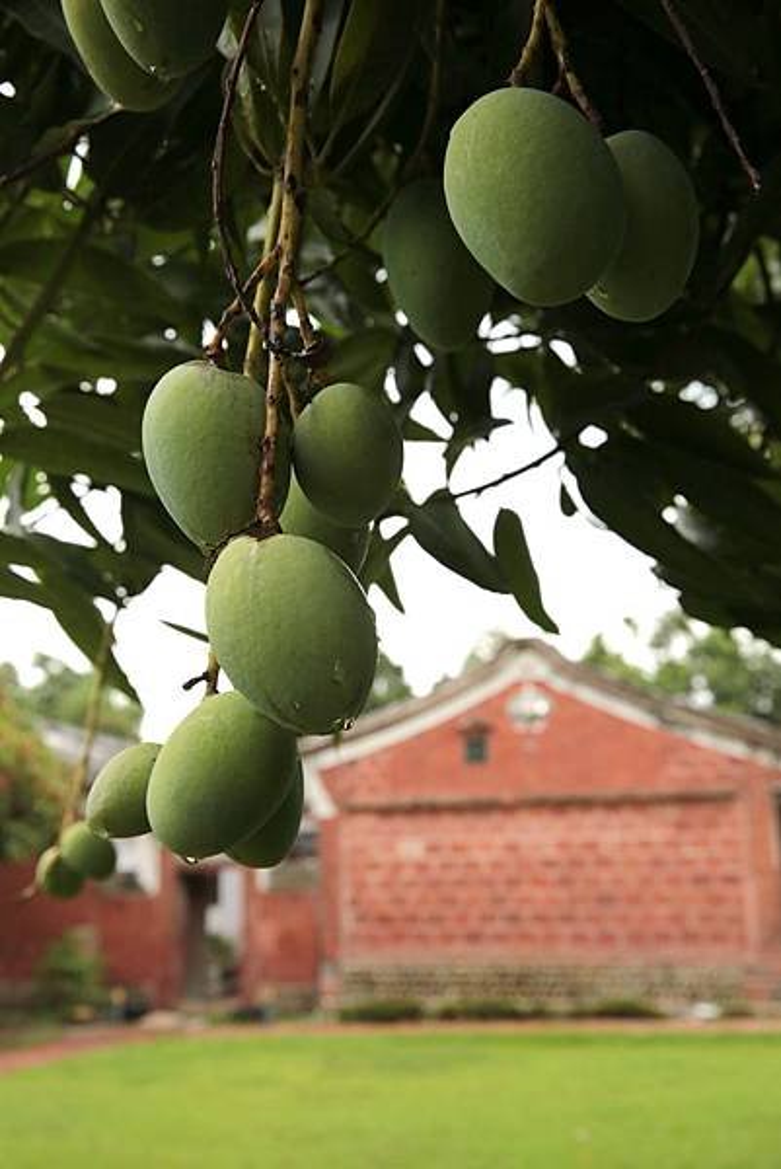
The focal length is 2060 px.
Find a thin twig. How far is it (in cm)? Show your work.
Location: (90, 723)
Edge pixels: (61, 830), (117, 606)
Apparent size = √((117 - 61)² + (830 - 606)²) = 231 px
True size ≈ 15.9 cm
Distance from the camera = focal length · true size / apparent size = 2060 · 15.9 / 231 = 141.8 cm
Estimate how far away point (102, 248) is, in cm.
153.6
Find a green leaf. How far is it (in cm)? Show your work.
Location: (519, 567)
Edge pixels: (499, 513), (548, 632)
Apparent size = √((548 - 499)² + (632 - 513)²) = 129 px
True size ≈ 9.1 cm
Distance from the camera = focal length · true size / apparent size = 2060 · 9.1 / 129 = 145.3 cm
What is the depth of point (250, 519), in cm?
90.4
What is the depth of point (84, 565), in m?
1.536
